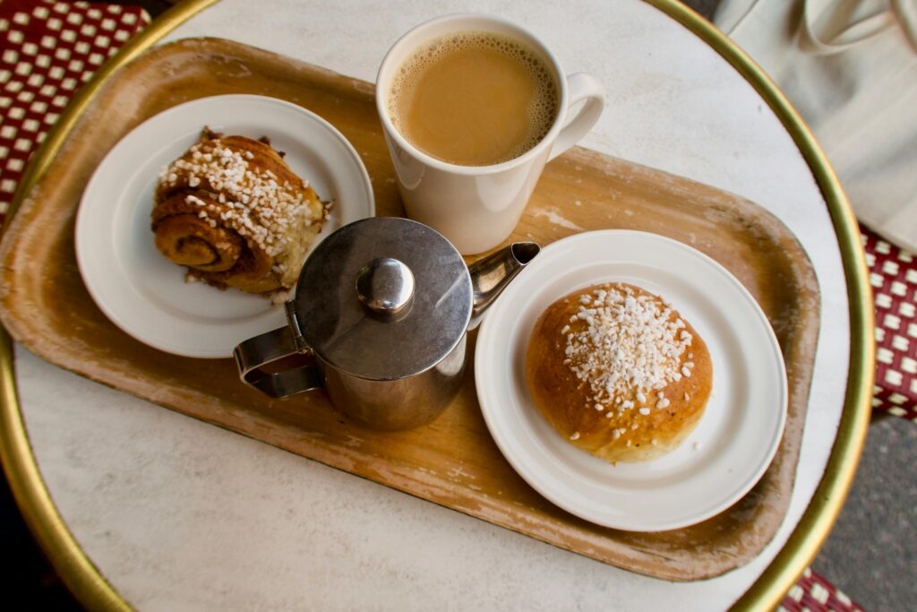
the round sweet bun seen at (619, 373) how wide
Around 0.101 m
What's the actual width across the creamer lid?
Around 0.078 m
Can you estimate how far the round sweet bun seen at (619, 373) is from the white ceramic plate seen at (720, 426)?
Around 0.075 m
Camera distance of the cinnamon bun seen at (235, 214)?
Around 0.433 m
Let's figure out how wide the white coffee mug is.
Around 0.092 m
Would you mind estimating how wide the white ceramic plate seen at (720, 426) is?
Around 0.176 m
